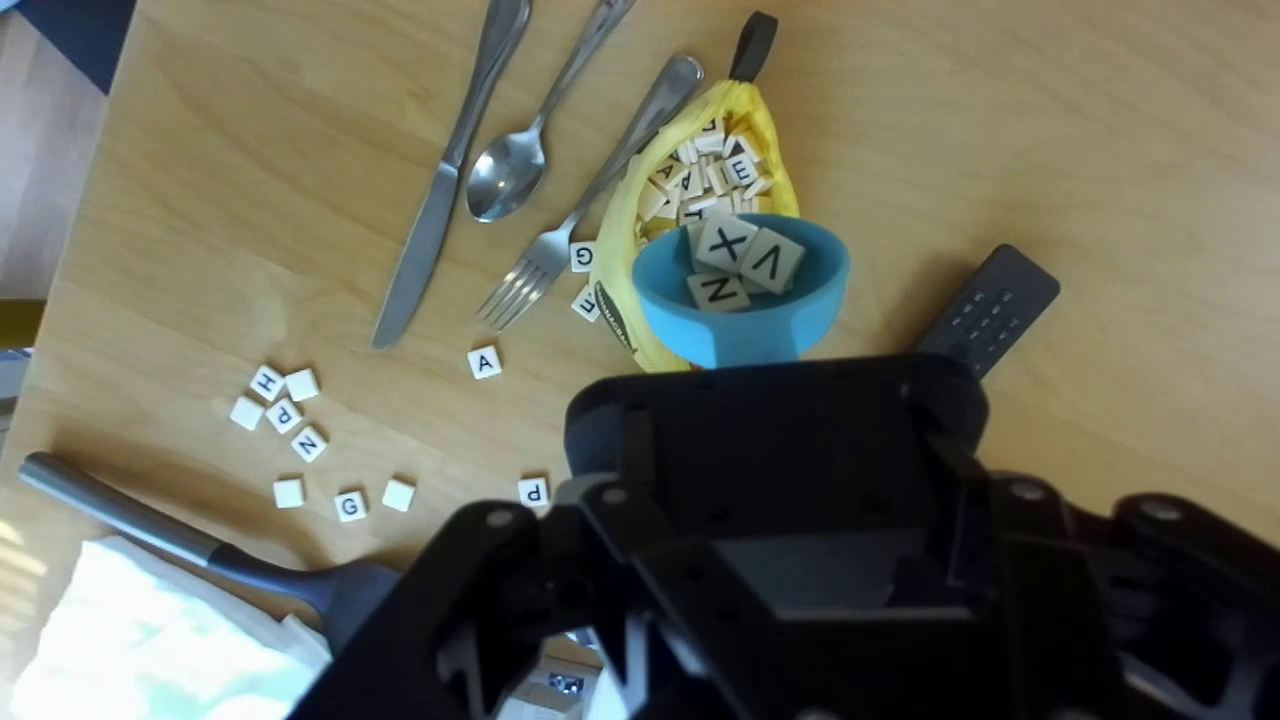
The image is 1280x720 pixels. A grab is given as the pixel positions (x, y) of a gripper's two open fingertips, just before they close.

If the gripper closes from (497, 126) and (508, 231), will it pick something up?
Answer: Yes

